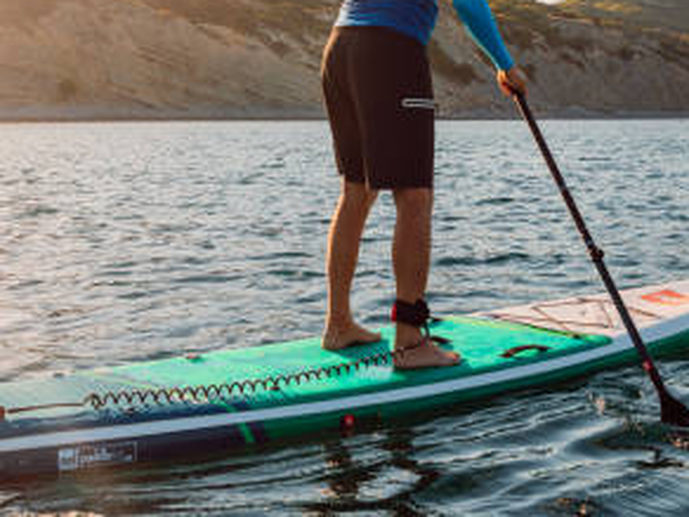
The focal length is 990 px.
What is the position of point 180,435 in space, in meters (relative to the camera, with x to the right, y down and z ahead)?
(-0.78, 0.84, 4.89)

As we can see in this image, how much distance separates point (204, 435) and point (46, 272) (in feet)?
20.8

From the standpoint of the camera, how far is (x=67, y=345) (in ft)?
24.5

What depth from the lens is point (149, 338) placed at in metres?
7.62

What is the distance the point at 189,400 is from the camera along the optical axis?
5.09 metres

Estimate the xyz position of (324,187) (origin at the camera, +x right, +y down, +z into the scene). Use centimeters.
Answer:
(-43, -156, 2161)

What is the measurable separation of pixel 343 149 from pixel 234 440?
1.80m

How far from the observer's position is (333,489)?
14.7 feet

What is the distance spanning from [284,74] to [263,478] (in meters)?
70.2

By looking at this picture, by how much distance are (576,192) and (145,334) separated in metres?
14.6

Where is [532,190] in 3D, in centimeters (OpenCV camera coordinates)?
(406, -148, 2112)

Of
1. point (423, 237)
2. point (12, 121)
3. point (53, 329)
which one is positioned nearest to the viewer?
point (423, 237)

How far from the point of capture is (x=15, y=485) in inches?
180

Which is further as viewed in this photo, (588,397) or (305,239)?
(305,239)

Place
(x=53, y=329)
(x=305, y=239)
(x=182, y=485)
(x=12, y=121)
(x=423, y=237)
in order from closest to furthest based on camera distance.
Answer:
(x=182, y=485)
(x=423, y=237)
(x=53, y=329)
(x=305, y=239)
(x=12, y=121)

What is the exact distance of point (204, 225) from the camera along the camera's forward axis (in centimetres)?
1460

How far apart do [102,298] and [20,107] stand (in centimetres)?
5764

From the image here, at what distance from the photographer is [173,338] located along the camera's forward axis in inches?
300

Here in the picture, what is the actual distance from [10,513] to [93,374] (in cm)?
135

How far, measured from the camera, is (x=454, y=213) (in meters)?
16.7

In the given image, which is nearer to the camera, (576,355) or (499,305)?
(576,355)

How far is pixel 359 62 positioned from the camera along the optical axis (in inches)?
211

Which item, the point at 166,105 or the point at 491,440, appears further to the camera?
the point at 166,105
